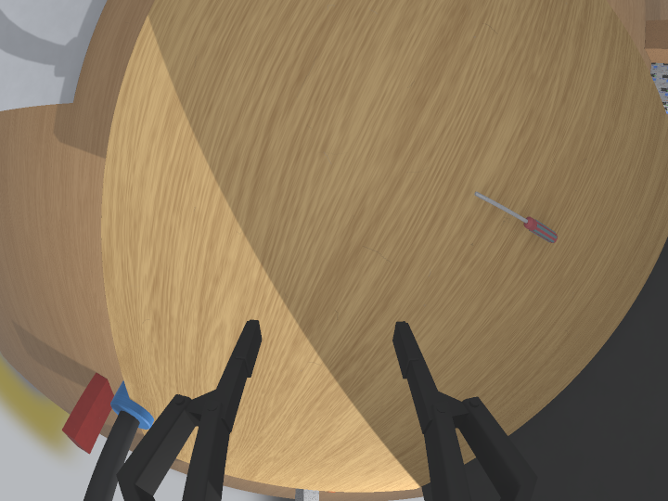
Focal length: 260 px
You point straight at the screwdriver seen at column 527, row 221 after moving 17.4 centimetres to the right and 4.6 centimetres up.
The left-right offset of pixel column 270, row 211 with respect to the end effector is 4.1 centimetres to the left.
Right now, pixel column 458, row 19 is 23.3 centimetres from the gripper tips.
Straight-line range from the fingertips to pixel column 276, row 183: 10.6 centimetres.
